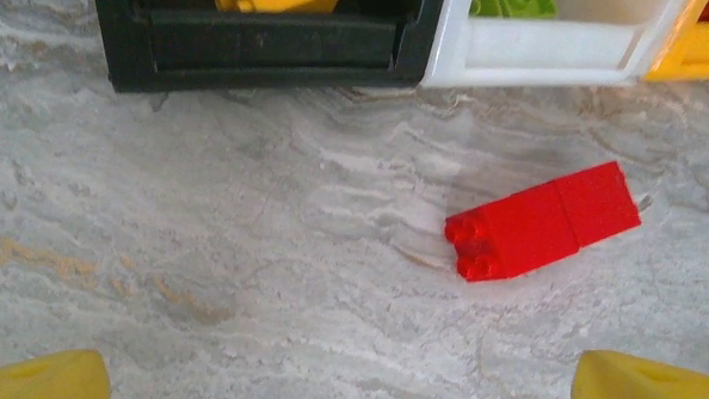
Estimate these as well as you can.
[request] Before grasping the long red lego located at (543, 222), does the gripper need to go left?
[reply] no
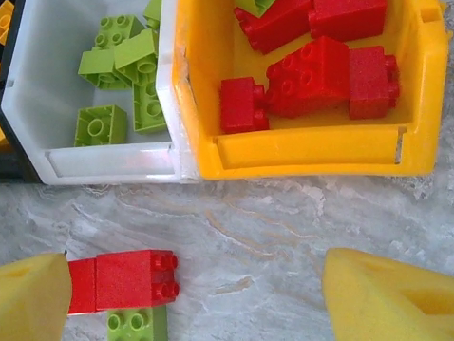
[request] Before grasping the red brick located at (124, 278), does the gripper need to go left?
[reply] yes
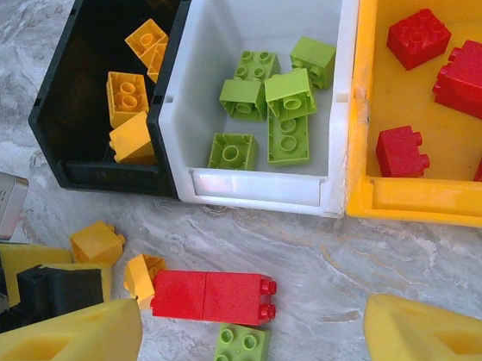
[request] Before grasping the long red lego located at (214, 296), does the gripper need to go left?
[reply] yes
